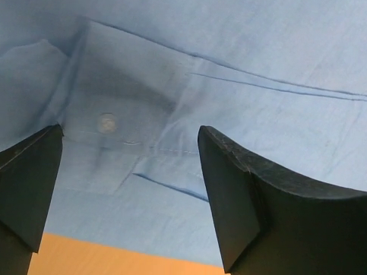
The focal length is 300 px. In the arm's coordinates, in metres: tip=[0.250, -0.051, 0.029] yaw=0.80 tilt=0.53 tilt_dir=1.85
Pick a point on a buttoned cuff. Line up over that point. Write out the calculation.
Buttoned cuff: pixel (116, 117)
Going straight down, the gripper lands at: (126, 126)
Offset right in the picture: about -0.006 m
Offset up in the picture: about 0.006 m
Picture right, in the arm's axes = (cos(yaw), sin(yaw)) = (cos(0.80), sin(0.80)) = (0.697, 0.717)
Picture up, in the arm's axes = (-sin(yaw), cos(yaw)) = (-0.717, 0.697)
Move = offset right * picture right + offset up * picture up = -0.006 * (0.697, 0.717) + 0.006 * (-0.717, 0.697) = (-0.008, 0.000) m
New position = tip + move = (0.250, -0.051) + (-0.008, 0.000) = (0.242, -0.051) m
Distance to move = sqrt((-0.008)^2 + 0.000^2) = 0.008 m
Lined up already (within 0.02 m)? 0.008 < 0.02, so yes
